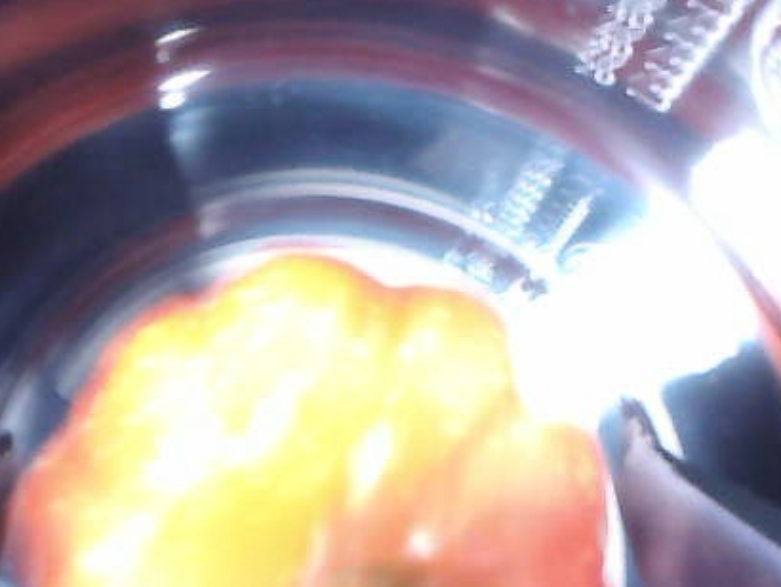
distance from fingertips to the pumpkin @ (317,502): 28 millimetres
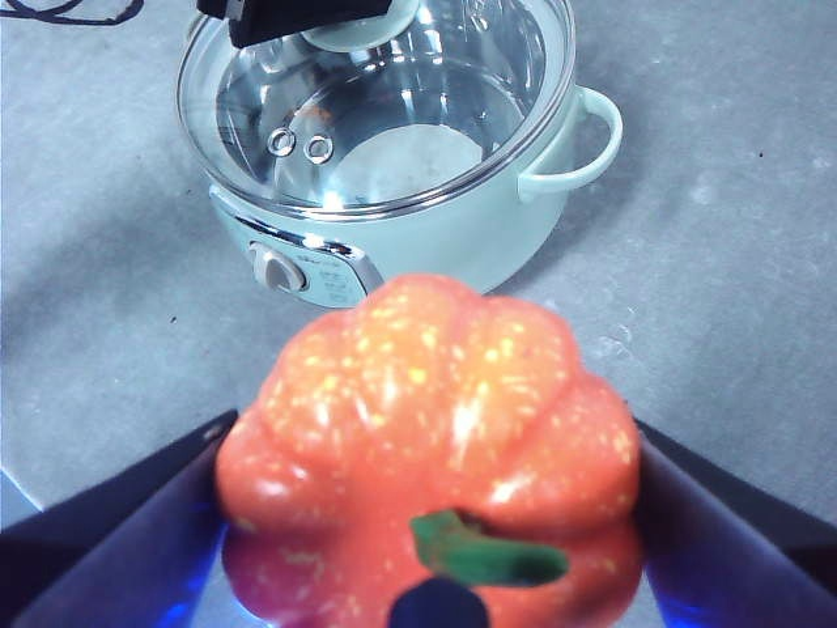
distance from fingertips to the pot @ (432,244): 206 millimetres
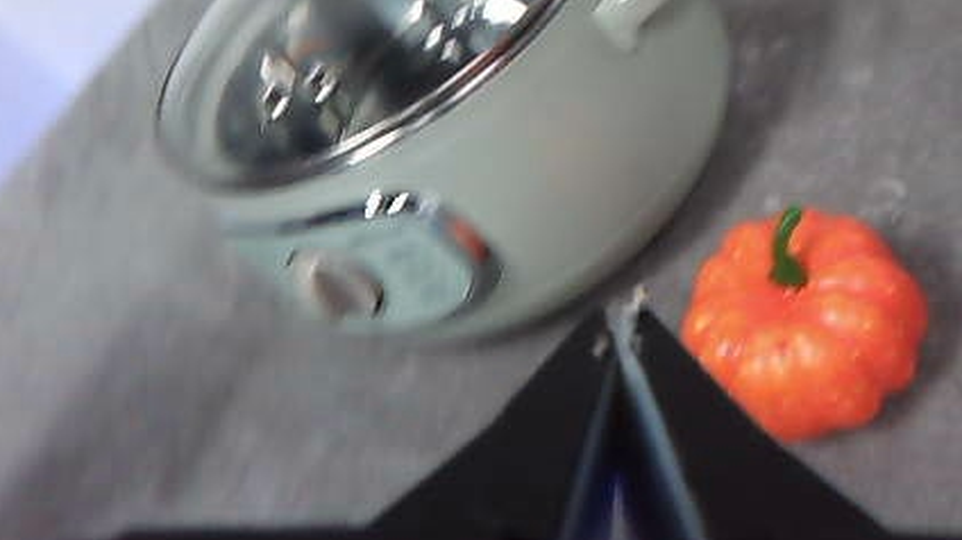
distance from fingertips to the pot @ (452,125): 245 millimetres
